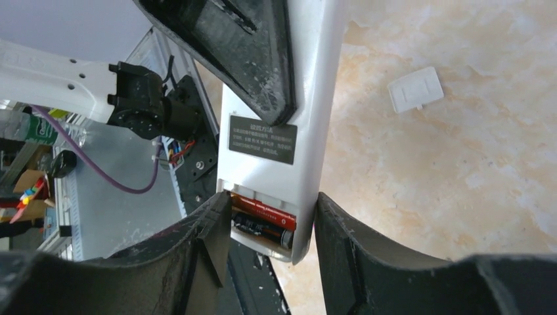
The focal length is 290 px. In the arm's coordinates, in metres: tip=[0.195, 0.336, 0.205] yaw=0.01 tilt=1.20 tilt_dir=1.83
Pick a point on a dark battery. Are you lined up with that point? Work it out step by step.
Dark battery: at (250, 224)
Spot straight below the gripper: (271, 198)
Offset right in the image ≈ -0.005 m
Offset up in the image ≈ -0.014 m
Image right, in the arm's axes = (cos(yaw), sin(yaw)) = (cos(0.01), sin(0.01)) = (1.000, 0.010)
Image up, in the arm's axes = (-sin(yaw), cos(yaw)) = (-0.010, 1.000)
Move = offset right × image right + offset up × image up = -0.005 × (1.000, 0.010) + (-0.014) × (-0.010, 1.000) = (-0.005, -0.014) m
New position = tip + move = (0.195, 0.336) + (-0.005, -0.014) = (0.190, 0.322) m
Length of the move = √((-0.005)² + (-0.014)²) = 0.015 m
Lined up (within 0.02 m)? 0.015 < 0.02, so yes
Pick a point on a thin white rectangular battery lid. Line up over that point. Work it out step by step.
Thin white rectangular battery lid: at (414, 90)
Spot straight below the gripper: (271, 198)
Offset right in the image ≈ 0.060 m
Offset up in the image ≈ 0.129 m
Image right, in the arm's axes = (cos(yaw), sin(yaw)) = (cos(0.01), sin(0.01)) = (1.000, 0.010)
Image up, in the arm's axes = (-sin(yaw), cos(yaw)) = (-0.010, 1.000)
Move = offset right × image right + offset up × image up = 0.060 × (1.000, 0.010) + 0.129 × (-0.010, 1.000) = (0.059, 0.130) m
New position = tip + move = (0.195, 0.336) + (0.059, 0.130) = (0.254, 0.466) m
Length of the move = √(0.059² + 0.130²) = 0.143 m
Lined up before the move (within 0.02 m)? 0.143 ≥ 0.02, so no
